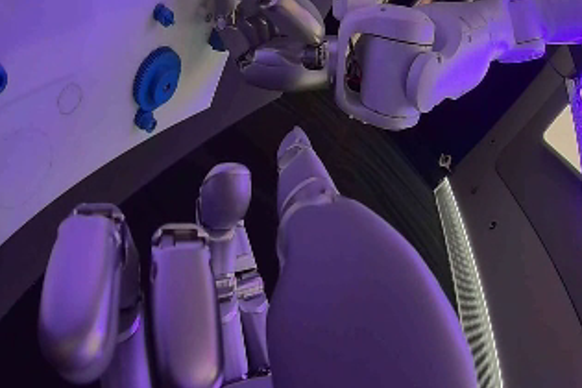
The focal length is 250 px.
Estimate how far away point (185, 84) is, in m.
0.29
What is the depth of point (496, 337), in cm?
121.4
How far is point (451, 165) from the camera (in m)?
2.56
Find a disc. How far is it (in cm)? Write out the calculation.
Location: (156, 76)
Edges: (157, 48), (157, 108)
Span in the image = 108 − 48 = 60 px
True span ≈ 5.0 cm
Distance from the camera = focal length × true span / span in the image = 250 × 5.0 / 60 = 20.8 cm
